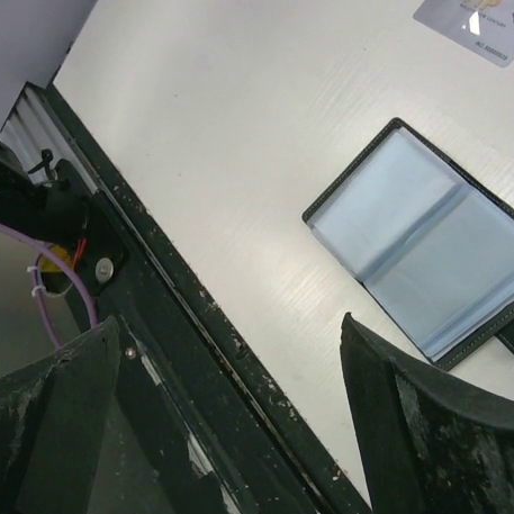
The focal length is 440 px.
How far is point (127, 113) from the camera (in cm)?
51.6
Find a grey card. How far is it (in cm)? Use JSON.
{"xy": [495, 28], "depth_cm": 29.6}
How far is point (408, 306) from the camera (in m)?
0.294
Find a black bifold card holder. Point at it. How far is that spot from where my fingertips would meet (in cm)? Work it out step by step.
Where the fingertips would meet: at (229, 330), depth ≈ 14.9 cm
Black bifold card holder: at (450, 261), depth ≈ 28.3 cm
Ahead = object depth − fingertip depth = 28.3 − 14.9 = 13.4 cm
Right of the fingertips ≈ 13.7 cm
Down from the fingertips ≈ -2.7 cm
Distance = √(ahead² + right² + down²) = √(13.4² + 13.7² + (-2.7)²) = 19.4 cm
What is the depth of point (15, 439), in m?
0.080
